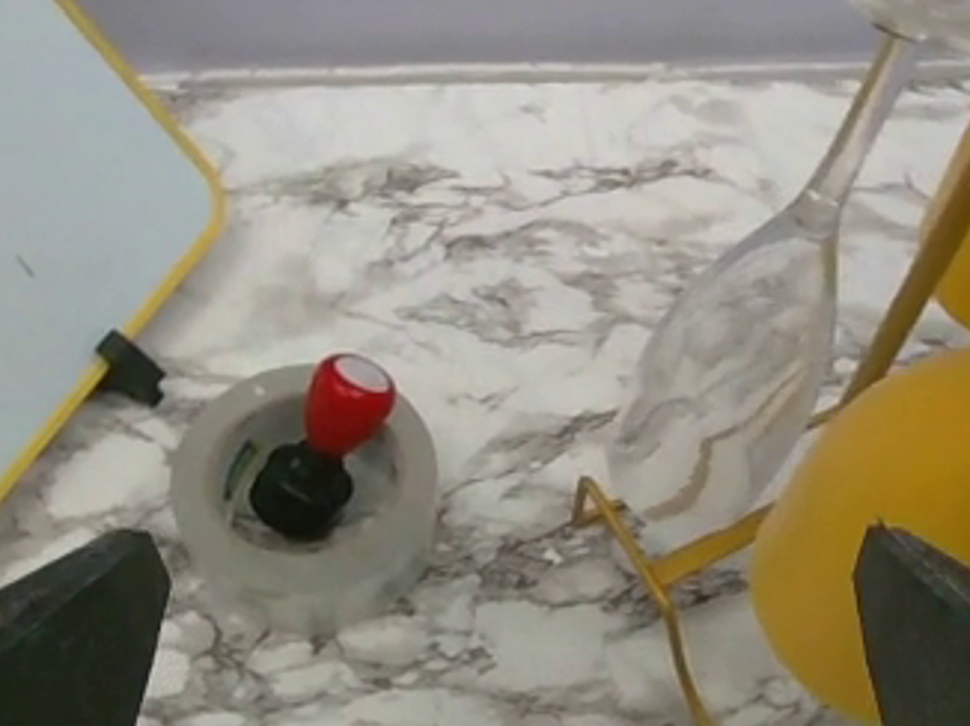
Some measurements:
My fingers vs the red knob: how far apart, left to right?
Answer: 78 mm to the left
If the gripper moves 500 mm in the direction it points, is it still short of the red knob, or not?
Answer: No
